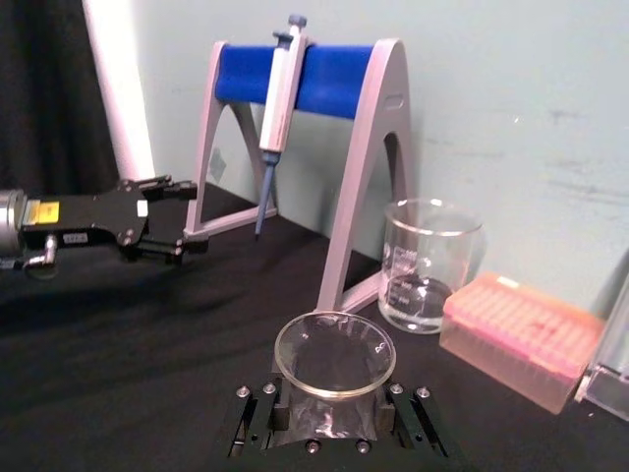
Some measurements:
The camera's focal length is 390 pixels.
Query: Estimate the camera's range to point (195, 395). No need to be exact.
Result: about 12in
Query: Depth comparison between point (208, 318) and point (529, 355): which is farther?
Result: point (208, 318)
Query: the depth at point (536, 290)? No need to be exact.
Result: about 15in
